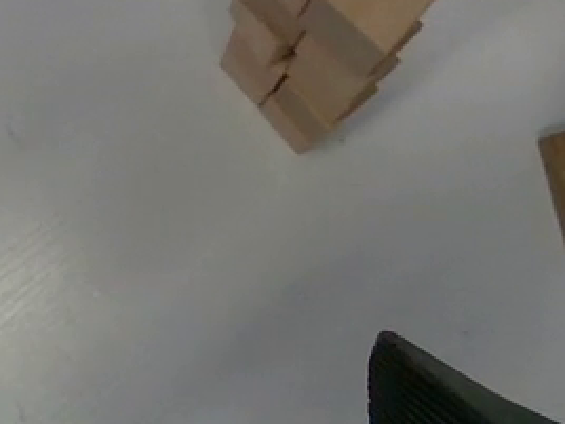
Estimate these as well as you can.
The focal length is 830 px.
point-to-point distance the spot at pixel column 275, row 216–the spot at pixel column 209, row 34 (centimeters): 9.7
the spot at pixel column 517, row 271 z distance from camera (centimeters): 43.3
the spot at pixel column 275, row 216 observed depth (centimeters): 41.3
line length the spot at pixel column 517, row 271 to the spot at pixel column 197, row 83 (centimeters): 18.6
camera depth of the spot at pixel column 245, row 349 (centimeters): 40.3
